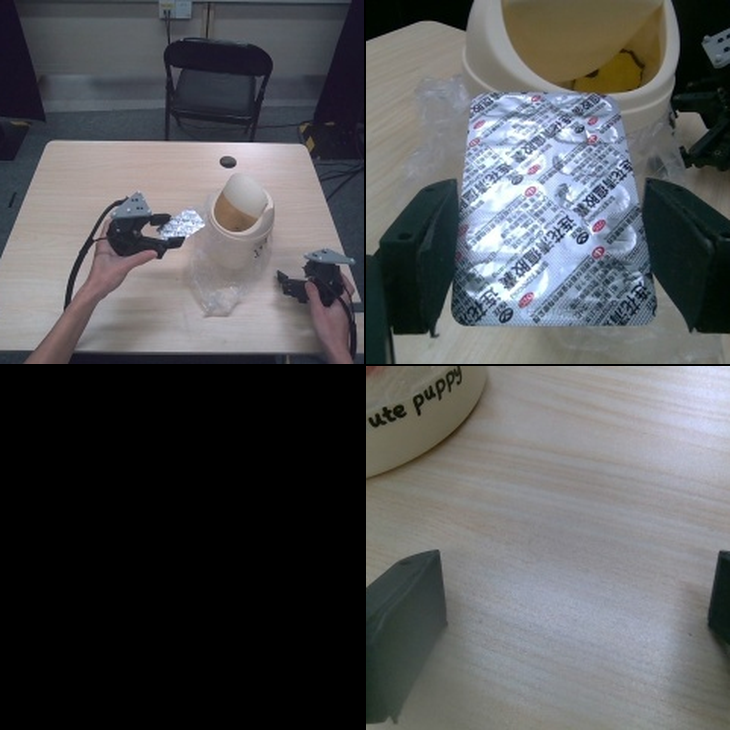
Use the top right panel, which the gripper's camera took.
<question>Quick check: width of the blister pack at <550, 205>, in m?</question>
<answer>0.054</answer>
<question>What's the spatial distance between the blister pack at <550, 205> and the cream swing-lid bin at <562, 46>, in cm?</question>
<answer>14.6</answer>
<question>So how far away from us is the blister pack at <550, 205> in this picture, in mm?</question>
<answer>100</answer>
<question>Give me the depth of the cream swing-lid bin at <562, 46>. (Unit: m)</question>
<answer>0.210</answer>
